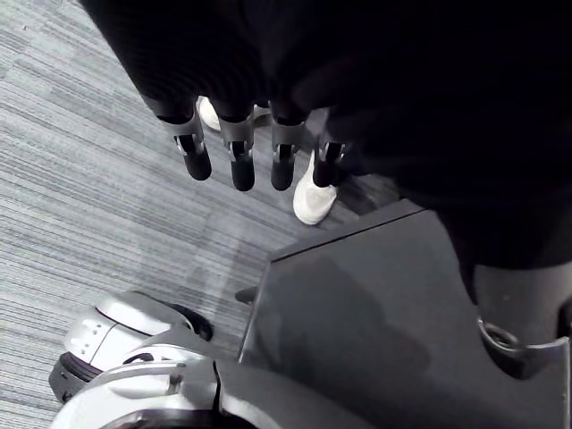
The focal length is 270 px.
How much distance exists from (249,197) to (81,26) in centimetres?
50.5

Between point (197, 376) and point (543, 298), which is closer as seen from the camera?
point (543, 298)

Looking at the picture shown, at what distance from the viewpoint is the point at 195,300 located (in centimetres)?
57.3

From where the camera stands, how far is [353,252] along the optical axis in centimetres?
24.8

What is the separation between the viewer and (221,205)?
0.63 m

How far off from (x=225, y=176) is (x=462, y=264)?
0.62 m

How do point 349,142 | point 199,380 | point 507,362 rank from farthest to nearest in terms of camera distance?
point 199,380 > point 507,362 > point 349,142

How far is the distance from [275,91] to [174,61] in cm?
2.7

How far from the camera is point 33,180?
499 millimetres

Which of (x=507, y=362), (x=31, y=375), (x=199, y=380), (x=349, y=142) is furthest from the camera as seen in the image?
(x=31, y=375)

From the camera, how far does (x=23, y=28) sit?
1.723 ft

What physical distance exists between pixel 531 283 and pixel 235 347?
0.62m

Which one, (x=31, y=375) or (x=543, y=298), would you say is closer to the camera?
(x=543, y=298)

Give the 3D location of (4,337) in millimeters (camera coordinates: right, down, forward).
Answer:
(-486, 195, 446)

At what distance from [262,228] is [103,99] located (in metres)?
0.43

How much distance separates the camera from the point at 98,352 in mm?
271

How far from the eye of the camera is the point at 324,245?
11.69 inches

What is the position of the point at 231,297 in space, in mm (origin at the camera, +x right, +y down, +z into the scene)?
(-137, 169, 605)

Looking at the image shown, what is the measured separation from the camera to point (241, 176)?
19.5 centimetres

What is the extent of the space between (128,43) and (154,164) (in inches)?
23.40

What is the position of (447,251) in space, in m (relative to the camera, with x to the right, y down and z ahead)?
(0.094, 0.018, 0.165)

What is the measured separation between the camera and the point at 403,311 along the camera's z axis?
6.98 inches

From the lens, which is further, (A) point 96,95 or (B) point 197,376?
(A) point 96,95
